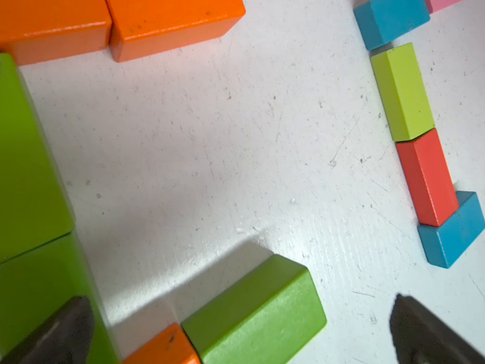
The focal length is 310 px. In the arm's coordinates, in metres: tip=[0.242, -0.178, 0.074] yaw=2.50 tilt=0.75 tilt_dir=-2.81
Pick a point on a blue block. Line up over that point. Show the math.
Blue block: at (395, 13)
Where the gripper would land: (180, 267)
Offset right in the picture ≈ 0.141 m
Offset up in the picture ≈ 0.143 m
Picture right, in the arm's axes = (cos(yaw), sin(yaw)) = (cos(2.50), sin(2.50)) = (-0.801, 0.598)
Picture up, in the arm's axes = (-sin(yaw), cos(yaw)) = (-0.598, -0.801)
Move = offset right · picture right + offset up · picture up = 0.141 · (-0.801, 0.598) + 0.143 · (-0.598, -0.801) = (-0.198, -0.030) m
Target = tip + move = (0.242, -0.178) + (-0.198, -0.030) = (0.044, -0.208) m
Distance to move = √((-0.198)² + (-0.030)²) = 0.200 m
Lined up before moving (within 0.02 m)? 0.200 ≥ 0.02, so no
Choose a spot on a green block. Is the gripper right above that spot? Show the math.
Green block: at (251, 329)
Where the gripper would land: (180, 267)
Offset right in the picture ≈ 0.023 m
Offset up in the picture ≈ -0.020 m
Picture right, in the arm's axes = (cos(yaw), sin(yaw)) = (cos(2.50), sin(2.50)) = (-0.801, 0.598)
Picture up, in the arm's axes = (-sin(yaw), cos(yaw)) = (-0.598, -0.801)
Move = offset right · picture right + offset up · picture up = 0.023 · (-0.801, 0.598) + (-0.020) · (-0.598, -0.801) = (-0.006, 0.030) m
Target = tip + move = (0.242, -0.178) + (-0.006, 0.030) = (0.236, -0.148) m
Distance to move = √((-0.006)² + 0.030²) = 0.031 m
Lined up (within 0.02 m)? 0.031 ≥ 0.02, so no
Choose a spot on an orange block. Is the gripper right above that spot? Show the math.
Orange block: at (19, 1)
Where the gripper would land: (180, 267)
Offset right in the picture ≈ -0.066 m
Offset up in the picture ≈ 0.094 m
Picture right, in the arm's axes = (cos(yaw), sin(yaw)) = (cos(2.50), sin(2.50)) = (-0.801, 0.598)
Picture up, in the arm's axes = (-sin(yaw), cos(yaw)) = (-0.598, -0.801)
Move = offset right · picture right + offset up · picture up = -0.066 · (-0.801, 0.598) + 0.094 · (-0.598, -0.801) = (-0.003, -0.115) m
Target = tip + move = (0.242, -0.178) + (-0.003, -0.115) = (0.239, -0.293) m
Distance to move = √((-0.003)² + (-0.115)²) = 0.115 m
Lined up (within 0.02 m)? 0.115 ≥ 0.02, so no
